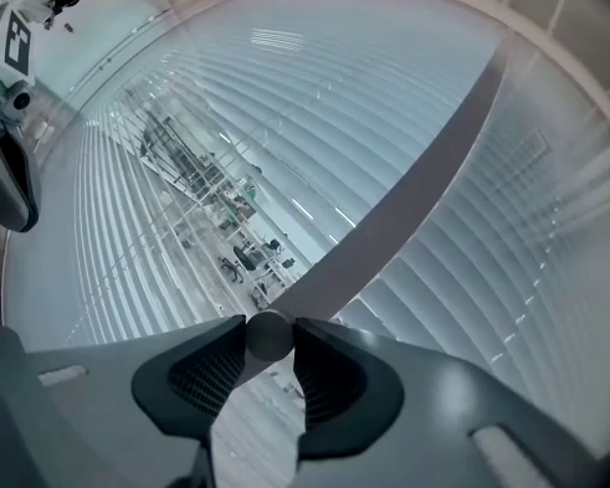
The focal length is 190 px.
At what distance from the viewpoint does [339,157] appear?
0.180 metres

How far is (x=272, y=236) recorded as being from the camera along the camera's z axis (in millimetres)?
168

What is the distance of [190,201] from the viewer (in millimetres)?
191

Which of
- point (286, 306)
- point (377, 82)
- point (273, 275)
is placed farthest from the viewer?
point (377, 82)

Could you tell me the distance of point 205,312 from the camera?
6.19 inches

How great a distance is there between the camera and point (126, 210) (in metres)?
0.201

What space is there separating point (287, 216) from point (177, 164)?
18.4 centimetres

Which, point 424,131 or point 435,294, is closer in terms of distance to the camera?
point 435,294

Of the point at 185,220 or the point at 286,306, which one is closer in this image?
the point at 286,306

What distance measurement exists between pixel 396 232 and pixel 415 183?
43mm

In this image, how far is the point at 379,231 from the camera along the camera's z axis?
12.4 cm

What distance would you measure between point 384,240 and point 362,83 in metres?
0.229

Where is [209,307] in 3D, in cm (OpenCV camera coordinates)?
(-8.8, 6.1, 15.8)

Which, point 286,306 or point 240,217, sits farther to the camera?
point 240,217

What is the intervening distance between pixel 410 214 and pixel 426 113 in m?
0.159

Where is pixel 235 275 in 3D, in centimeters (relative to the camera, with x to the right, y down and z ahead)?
(-6.3, 2.9, 16.3)

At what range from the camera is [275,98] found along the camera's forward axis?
21.6 cm

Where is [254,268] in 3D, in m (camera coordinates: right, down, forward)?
(-0.045, 0.023, 0.163)

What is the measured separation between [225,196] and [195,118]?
0.176 m

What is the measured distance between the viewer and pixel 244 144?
201mm

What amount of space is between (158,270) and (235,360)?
5.86 inches

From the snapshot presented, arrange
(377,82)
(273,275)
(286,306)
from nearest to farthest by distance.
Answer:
(286,306), (273,275), (377,82)

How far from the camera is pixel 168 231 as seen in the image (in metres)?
0.185
